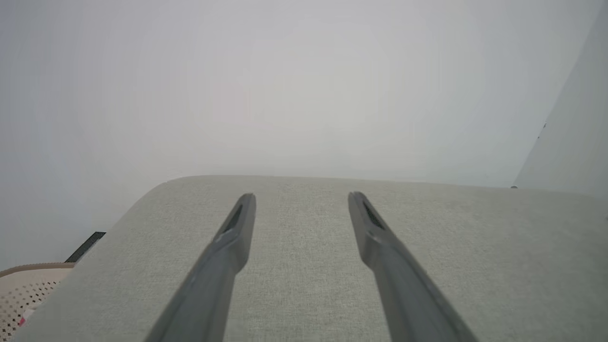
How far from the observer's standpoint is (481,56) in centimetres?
50.8

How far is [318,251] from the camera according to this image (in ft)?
0.980

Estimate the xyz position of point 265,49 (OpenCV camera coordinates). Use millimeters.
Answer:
(-74, -246, 499)

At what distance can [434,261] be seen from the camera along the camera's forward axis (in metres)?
0.285

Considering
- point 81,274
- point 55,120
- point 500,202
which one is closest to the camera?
point 81,274

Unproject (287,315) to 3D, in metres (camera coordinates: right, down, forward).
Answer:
(-0.013, 0.152, 0.230)

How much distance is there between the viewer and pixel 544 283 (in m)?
0.253

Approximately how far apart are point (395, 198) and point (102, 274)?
1.396 feet

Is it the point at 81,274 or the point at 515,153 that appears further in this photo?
the point at 515,153

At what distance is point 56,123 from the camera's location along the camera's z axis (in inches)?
21.21

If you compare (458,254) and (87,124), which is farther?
(87,124)

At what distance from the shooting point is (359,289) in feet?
0.835

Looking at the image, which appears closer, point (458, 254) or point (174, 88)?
point (458, 254)

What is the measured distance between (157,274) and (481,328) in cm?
35.1

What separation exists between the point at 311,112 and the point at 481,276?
1.447ft

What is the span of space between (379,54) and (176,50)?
43.6 centimetres

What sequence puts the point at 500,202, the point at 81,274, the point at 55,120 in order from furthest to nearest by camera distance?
the point at 55,120 > the point at 500,202 > the point at 81,274

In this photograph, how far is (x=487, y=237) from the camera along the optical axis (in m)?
0.317

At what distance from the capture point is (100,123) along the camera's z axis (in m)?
0.552

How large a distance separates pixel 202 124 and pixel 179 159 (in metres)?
0.123

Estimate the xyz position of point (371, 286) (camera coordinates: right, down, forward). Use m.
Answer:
(0.079, 0.138, 0.256)

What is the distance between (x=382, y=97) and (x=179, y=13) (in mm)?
473

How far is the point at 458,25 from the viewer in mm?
477
